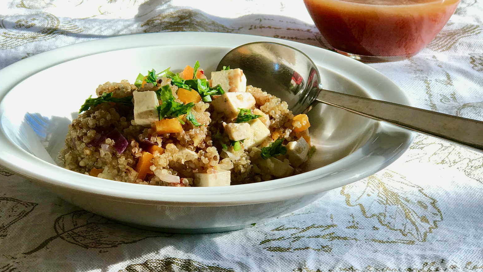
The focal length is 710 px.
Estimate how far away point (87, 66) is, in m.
0.443
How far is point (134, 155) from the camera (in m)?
0.366
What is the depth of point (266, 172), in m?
0.380
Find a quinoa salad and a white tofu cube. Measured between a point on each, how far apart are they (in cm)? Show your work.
Quinoa salad: at (186, 132), depth ≈ 37.4 cm
White tofu cube: at (233, 102), depth ≈ 38.6 cm
Gap across the image ≈ 3.0 cm
Depth gap = 38.6 − 37.4 = 1.2 cm
Distance = √(gap across the image² + depth gap²) = √(3.0² + 1.2²) = 3.2 cm
